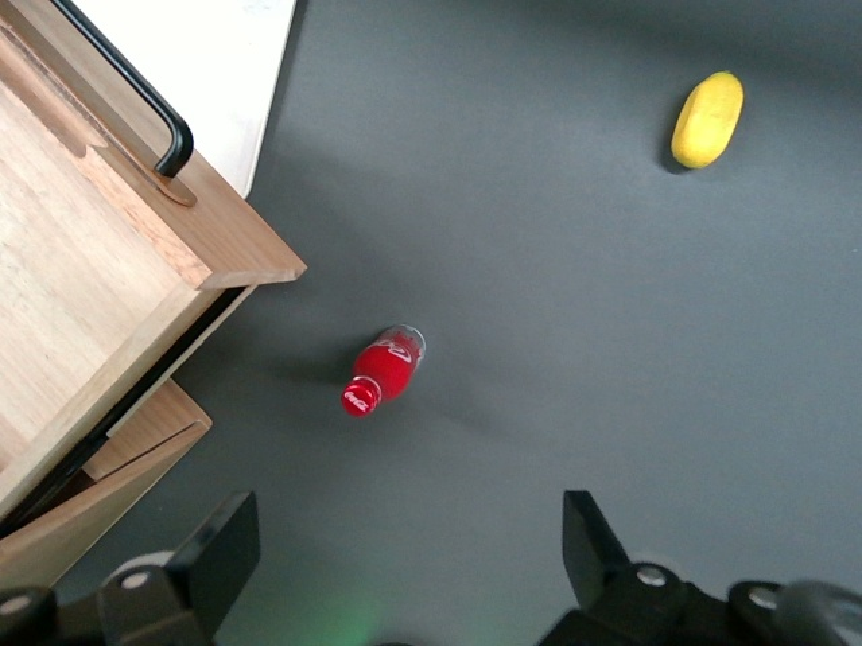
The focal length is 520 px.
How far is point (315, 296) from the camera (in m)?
0.591
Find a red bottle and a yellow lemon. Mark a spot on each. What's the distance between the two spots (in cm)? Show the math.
Red bottle: pixel (381, 374), depth ~ 44.2 cm
Yellow lemon: pixel (709, 120), depth ~ 47.0 cm
Offset across the image ~ 37.4 cm
Depth offset = 47.0 - 44.2 = 2.8 cm
Distance = sqrt(offset across the image**2 + depth offset**2) = sqrt(37.4**2 + 2.8**2) = 37.5 cm
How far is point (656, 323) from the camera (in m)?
0.559
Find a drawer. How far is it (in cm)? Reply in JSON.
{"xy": [82, 268], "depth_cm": 38.0}
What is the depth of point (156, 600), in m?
0.091
